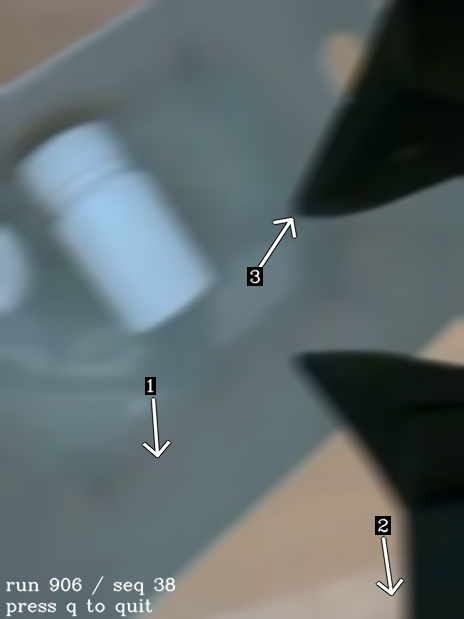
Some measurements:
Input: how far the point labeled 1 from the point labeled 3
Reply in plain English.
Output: The distance is about 125 millimetres.
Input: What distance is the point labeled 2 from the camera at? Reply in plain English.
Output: It's 230 millimetres away.
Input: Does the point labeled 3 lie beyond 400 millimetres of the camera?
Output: Nope.
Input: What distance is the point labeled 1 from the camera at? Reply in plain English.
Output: Close to 185 millimetres.
